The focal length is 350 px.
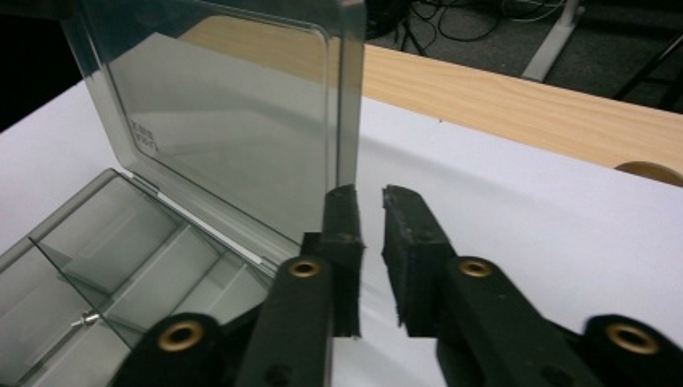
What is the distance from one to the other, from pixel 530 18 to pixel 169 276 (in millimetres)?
1655

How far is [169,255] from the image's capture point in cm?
19.8

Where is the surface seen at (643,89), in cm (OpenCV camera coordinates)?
(89.4, -30.5, 102.7)

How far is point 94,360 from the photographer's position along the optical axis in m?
0.18

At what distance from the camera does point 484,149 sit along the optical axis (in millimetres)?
254

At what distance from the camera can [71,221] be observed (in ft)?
0.78

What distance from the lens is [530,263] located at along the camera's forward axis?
0.654 feet

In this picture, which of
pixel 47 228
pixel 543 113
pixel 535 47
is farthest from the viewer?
pixel 535 47

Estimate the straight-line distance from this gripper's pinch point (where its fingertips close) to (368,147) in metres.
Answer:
0.17

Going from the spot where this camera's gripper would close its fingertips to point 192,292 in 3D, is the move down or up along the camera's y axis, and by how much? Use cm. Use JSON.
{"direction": "down", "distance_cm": 5.7}

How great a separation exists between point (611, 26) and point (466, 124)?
4.761ft

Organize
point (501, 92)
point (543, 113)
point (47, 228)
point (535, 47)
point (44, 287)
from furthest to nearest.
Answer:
point (535, 47) > point (501, 92) > point (543, 113) > point (47, 228) > point (44, 287)

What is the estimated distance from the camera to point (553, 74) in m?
1.20

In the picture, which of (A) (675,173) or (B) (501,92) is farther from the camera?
(B) (501,92)

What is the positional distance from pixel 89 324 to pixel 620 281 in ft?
1.03

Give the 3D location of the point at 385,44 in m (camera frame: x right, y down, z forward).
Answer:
(0.190, -0.627, 1.475)

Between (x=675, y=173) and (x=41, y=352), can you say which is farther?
(x=675, y=173)

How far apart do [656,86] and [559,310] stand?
1229 millimetres

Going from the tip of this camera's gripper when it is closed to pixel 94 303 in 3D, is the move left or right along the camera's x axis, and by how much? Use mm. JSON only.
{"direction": "left", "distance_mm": 164}

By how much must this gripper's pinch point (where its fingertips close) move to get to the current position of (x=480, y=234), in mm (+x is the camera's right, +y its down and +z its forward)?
(77, 19, 102)

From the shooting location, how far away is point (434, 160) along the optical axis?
0.838ft

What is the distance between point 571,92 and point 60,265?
405mm

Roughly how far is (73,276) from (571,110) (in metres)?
0.38

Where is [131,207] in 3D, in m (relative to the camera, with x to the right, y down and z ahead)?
(-0.132, 0.009, 0.219)

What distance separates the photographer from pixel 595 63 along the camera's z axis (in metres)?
1.20

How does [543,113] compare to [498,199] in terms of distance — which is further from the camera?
[543,113]

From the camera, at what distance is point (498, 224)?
0.710 feet
